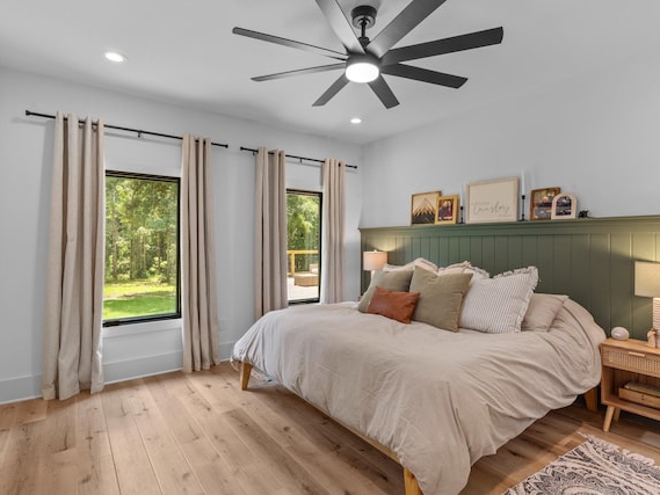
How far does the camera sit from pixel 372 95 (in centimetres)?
352

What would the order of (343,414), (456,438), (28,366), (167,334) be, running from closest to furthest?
(456,438) → (343,414) → (28,366) → (167,334)

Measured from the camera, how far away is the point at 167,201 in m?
3.88

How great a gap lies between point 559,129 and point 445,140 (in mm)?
1171

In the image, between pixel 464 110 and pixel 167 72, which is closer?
pixel 167 72

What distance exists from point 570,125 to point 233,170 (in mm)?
3250

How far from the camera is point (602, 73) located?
9.62 ft

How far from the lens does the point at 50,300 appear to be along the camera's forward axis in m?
3.09

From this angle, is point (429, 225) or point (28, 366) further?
point (429, 225)

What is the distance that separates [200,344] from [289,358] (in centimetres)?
160

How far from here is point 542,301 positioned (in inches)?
112

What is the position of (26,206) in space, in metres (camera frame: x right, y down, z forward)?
(-2.52, -0.34, 3.11)

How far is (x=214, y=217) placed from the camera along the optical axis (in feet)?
13.1

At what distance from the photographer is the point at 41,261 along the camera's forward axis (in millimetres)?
3168

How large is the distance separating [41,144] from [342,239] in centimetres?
324

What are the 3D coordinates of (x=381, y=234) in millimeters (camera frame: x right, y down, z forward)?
(669, -166, 4884)

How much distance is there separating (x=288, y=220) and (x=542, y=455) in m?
3.39

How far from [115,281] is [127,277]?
104 millimetres

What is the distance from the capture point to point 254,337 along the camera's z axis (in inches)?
122

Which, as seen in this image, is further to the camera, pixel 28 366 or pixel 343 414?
pixel 28 366

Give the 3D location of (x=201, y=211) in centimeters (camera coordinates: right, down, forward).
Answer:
(-131, -36, 379)

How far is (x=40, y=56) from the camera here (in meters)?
2.83

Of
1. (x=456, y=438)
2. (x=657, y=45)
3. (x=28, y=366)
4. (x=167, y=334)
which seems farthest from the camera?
(x=167, y=334)
